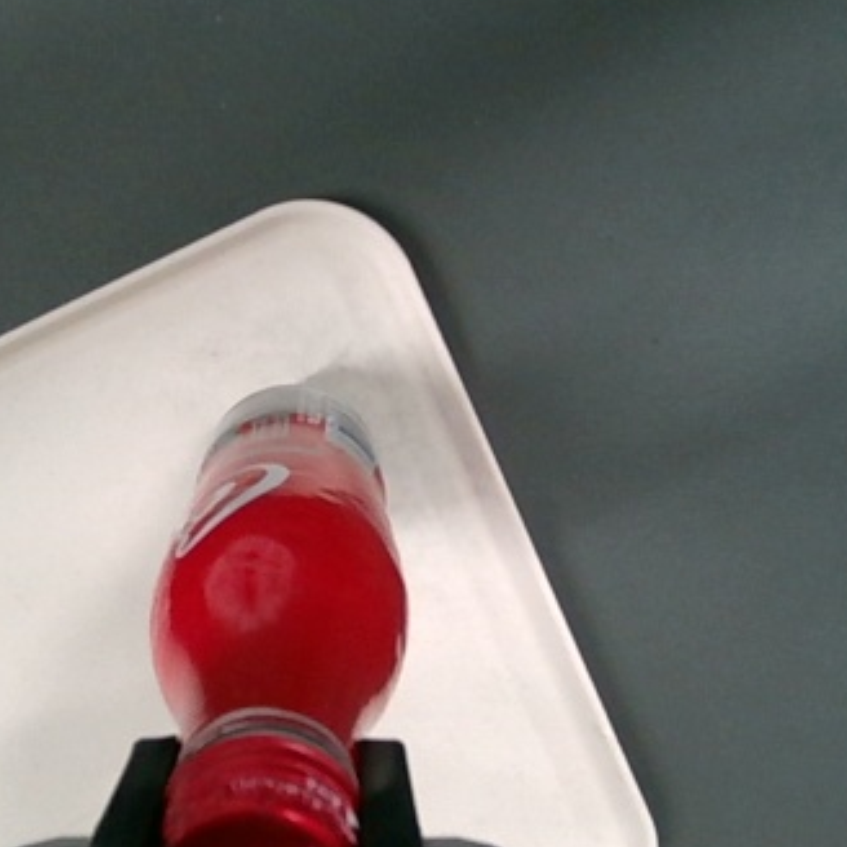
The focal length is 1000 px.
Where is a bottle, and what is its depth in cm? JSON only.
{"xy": [282, 584], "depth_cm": 17.7}
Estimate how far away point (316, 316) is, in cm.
31.0
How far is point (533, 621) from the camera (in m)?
0.325
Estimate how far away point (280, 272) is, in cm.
30.8
